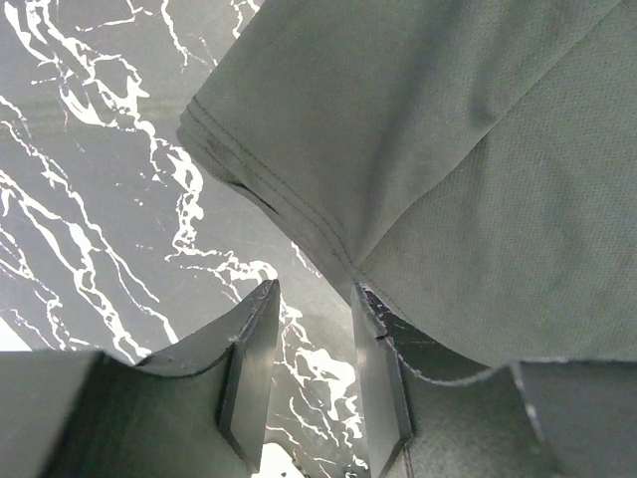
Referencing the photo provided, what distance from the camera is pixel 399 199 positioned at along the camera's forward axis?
0.637 feet

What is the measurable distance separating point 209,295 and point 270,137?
0.113 meters

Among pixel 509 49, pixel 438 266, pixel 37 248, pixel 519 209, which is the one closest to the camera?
pixel 509 49

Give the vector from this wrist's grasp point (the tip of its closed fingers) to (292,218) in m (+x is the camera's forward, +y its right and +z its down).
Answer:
(0.065, -0.013, -0.033)

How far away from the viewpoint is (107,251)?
0.866 ft

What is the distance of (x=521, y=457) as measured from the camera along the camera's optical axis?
0.034 metres

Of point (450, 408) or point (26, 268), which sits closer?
point (450, 408)

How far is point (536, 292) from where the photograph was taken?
0.629 ft

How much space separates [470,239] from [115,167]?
8.24 inches

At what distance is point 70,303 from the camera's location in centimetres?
29.5

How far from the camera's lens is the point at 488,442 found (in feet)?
0.130

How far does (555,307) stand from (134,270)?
255 mm

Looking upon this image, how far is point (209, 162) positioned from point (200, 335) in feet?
0.432

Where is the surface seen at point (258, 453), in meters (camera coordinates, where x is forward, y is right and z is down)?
(0.112, -0.018, 0.062)

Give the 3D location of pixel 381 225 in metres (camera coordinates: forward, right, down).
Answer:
(0.201, 0.032, -0.009)

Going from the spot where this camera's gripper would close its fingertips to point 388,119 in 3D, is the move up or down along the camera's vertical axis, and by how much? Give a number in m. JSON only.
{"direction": "up", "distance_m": 0.077}

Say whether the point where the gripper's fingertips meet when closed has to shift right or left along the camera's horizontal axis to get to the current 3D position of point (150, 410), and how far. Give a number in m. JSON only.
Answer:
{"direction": "left", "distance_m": 0.019}

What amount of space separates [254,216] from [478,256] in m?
0.122

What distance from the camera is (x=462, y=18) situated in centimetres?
15.8

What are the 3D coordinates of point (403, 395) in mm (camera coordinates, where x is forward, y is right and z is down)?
(63, 14, 25)

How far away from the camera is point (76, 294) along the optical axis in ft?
0.952

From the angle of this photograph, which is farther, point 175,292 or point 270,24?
point 175,292

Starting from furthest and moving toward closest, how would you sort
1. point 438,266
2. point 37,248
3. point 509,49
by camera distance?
point 37,248 > point 438,266 > point 509,49

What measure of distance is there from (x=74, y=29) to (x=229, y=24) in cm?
9.5

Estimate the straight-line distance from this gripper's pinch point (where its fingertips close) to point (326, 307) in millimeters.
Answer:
83

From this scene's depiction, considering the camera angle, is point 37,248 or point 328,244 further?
point 37,248

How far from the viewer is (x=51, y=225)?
0.271 metres
